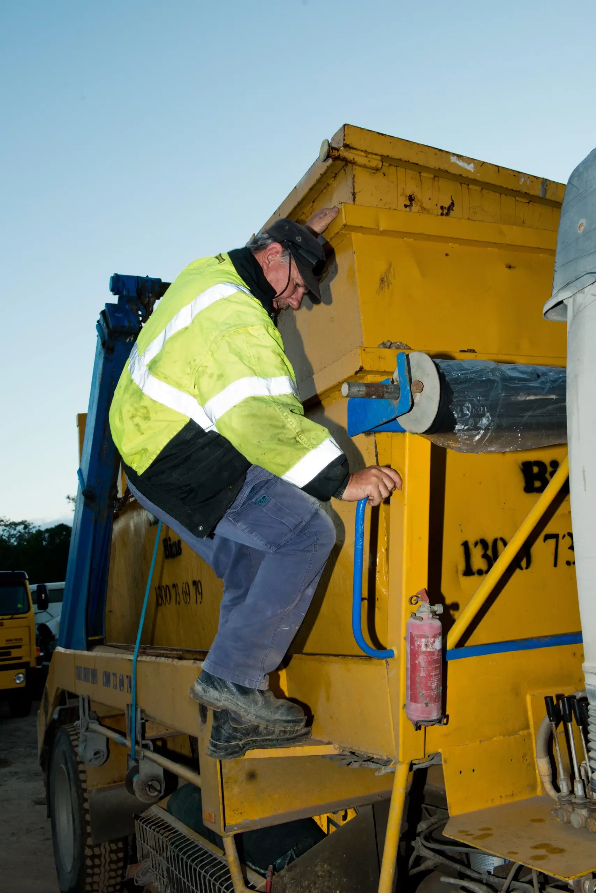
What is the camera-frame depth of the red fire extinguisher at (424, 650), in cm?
188.9
